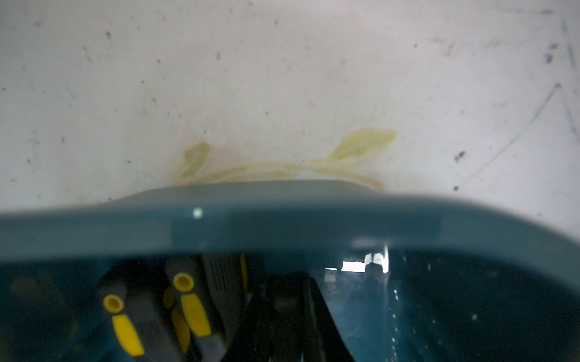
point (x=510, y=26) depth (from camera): 7.9cm
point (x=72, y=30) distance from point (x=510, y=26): 17.5cm
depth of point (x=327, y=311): 6.8cm
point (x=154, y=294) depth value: 8.6cm
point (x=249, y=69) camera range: 8.4cm
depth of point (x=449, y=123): 8.7cm
